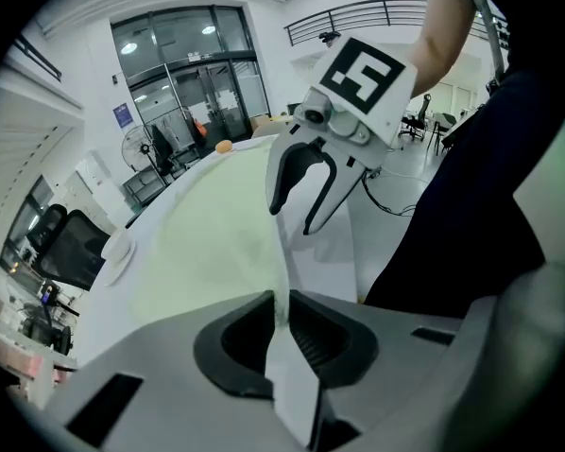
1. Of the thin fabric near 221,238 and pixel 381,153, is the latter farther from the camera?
no
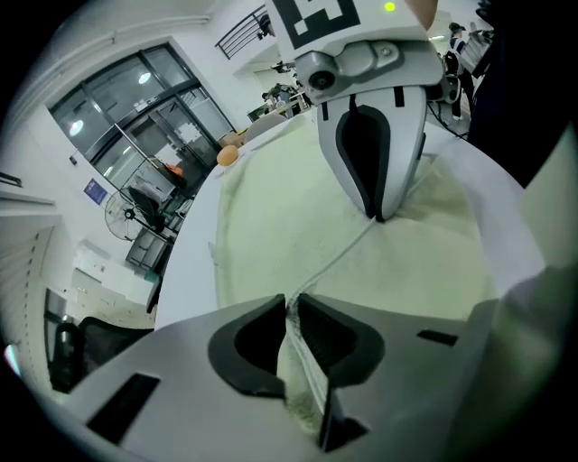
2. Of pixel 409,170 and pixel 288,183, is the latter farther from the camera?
yes
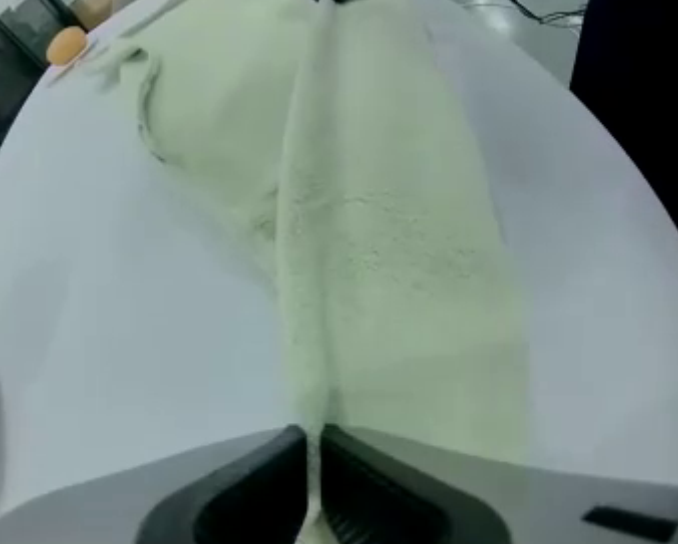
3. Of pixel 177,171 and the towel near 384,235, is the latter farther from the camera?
no
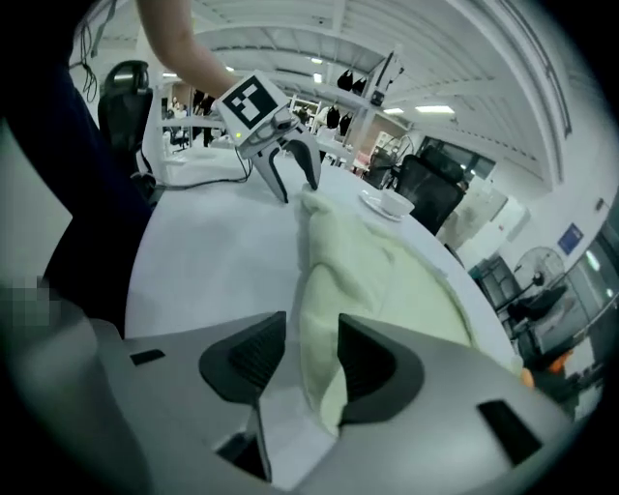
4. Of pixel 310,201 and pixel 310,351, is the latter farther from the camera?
no
